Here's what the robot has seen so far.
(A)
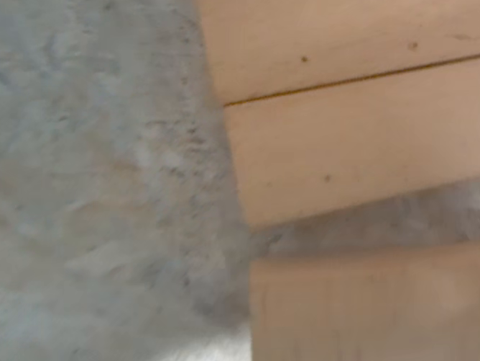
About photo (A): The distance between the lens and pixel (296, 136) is 0.098 metres.
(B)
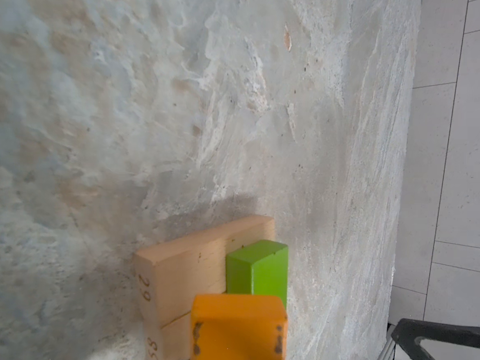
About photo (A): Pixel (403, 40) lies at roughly 0.093 metres from the camera.
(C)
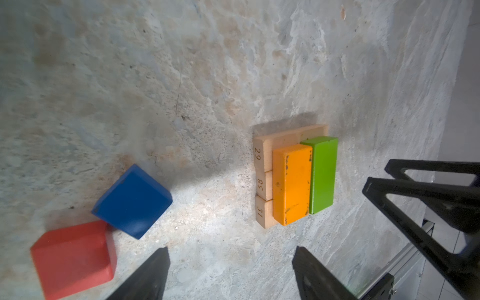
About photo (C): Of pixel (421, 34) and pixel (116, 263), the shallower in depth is pixel (116, 263).
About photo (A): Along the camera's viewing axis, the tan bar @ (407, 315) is 0.105 metres out.
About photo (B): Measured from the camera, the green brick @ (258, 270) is 0.113 metres away.
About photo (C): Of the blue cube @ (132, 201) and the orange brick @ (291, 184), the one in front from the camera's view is the blue cube.
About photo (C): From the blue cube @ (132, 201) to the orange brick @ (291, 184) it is 0.109 metres.
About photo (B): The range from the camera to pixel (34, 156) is 0.078 metres.
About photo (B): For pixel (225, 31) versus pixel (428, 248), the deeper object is pixel (428, 248).
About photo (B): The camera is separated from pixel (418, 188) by 0.498 metres.
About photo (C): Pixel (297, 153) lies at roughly 0.126 metres from the camera.
